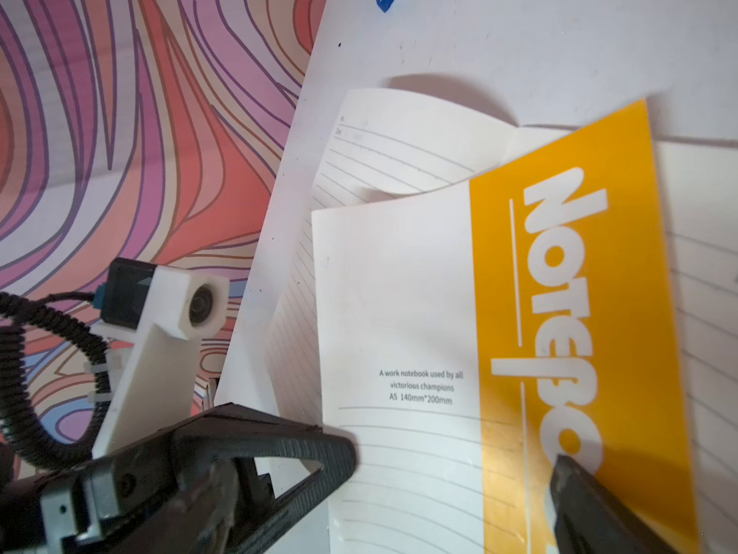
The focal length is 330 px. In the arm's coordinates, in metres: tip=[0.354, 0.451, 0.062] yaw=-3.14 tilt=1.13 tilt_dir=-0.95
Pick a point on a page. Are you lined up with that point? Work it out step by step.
Page: pixel (409, 142)
Going straight down, the gripper lands at: (492, 466)
Error right in the picture ≈ -0.020 m
Error up in the picture ≈ 0.144 m
Picture right, in the arm's axes = (cos(yaw), sin(yaw)) = (cos(-3.14), sin(-3.14)) = (-1.000, -0.002)
Picture up, in the arm's axes = (-sin(yaw), cos(yaw)) = (0.002, -1.000)
Move = error right × picture right + error up × picture up = -0.020 × (-1.000, -0.002) + 0.144 × (0.002, -1.000) = (0.020, -0.144) m
Goal = tip + move = (0.354, 0.451) + (0.020, -0.144) = (0.374, 0.307) m
Distance to move = √(0.020² + (-0.144)²) = 0.145 m
Lined up (within 0.02 m)? 0.145 ≥ 0.02, so no
